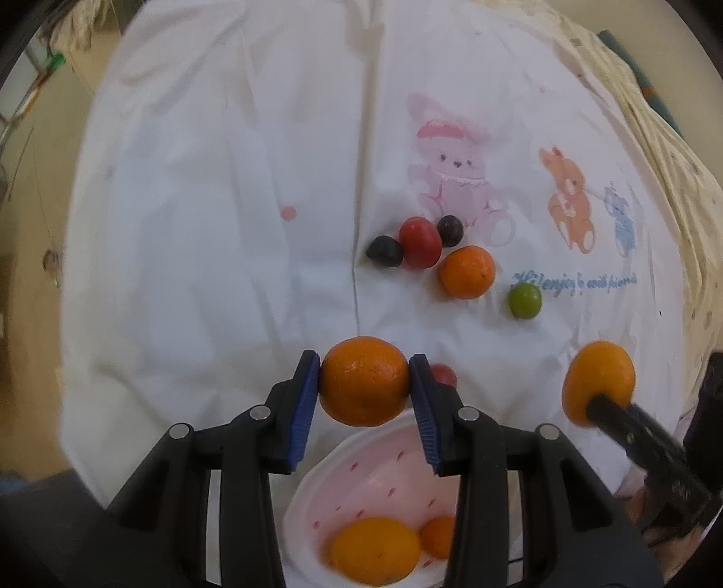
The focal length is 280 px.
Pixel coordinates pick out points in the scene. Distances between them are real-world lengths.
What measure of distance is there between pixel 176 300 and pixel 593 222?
0.448m

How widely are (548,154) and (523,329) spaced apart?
0.731 feet

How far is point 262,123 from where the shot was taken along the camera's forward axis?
0.172 metres

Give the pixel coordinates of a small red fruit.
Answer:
(443, 374)

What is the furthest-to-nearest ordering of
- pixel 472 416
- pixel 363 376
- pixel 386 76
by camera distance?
pixel 386 76 → pixel 363 376 → pixel 472 416

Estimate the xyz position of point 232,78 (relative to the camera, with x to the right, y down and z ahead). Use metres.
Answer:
(-0.111, -0.180, 0.164)

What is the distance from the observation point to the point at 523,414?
0.208 meters

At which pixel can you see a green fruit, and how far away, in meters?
(524,301), 0.209 meters

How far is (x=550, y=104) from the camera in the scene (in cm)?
28.1

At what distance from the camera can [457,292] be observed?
20.0 cm

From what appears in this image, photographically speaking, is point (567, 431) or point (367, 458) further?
point (567, 431)

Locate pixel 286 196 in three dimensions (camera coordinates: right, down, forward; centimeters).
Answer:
(-5.2, -6.3, 17.6)

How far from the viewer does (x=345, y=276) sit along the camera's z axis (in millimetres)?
188

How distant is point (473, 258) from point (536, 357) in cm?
12.3

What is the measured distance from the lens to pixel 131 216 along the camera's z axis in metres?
0.122

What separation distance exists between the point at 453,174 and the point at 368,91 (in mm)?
108

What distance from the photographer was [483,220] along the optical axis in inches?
8.95

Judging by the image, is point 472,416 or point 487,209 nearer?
point 472,416

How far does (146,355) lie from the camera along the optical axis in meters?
0.120

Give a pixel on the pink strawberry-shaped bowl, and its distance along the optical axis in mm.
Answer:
(362, 466), 171 mm
